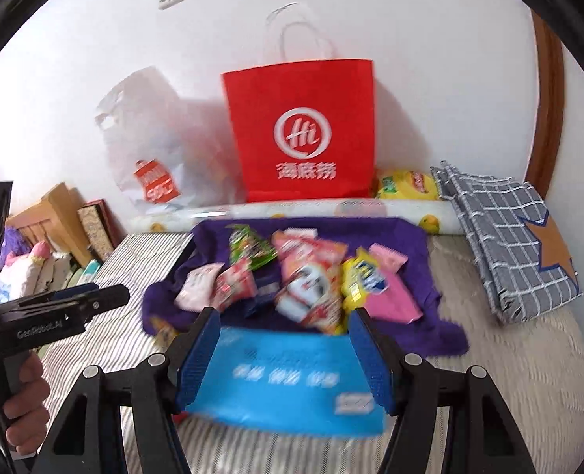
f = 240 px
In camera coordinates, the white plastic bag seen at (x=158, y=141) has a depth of 13.4 inches.
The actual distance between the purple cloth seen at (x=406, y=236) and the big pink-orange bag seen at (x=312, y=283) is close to 7.5 inches.
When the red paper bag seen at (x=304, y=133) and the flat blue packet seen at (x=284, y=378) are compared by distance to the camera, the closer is the flat blue packet.
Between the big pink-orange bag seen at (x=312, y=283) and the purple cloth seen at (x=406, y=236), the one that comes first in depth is the big pink-orange bag.
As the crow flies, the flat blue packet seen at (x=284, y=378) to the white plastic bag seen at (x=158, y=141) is 15.3 inches.
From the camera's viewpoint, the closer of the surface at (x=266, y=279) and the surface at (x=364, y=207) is the surface at (x=266, y=279).
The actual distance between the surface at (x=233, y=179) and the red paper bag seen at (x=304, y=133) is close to 7.1 inches.
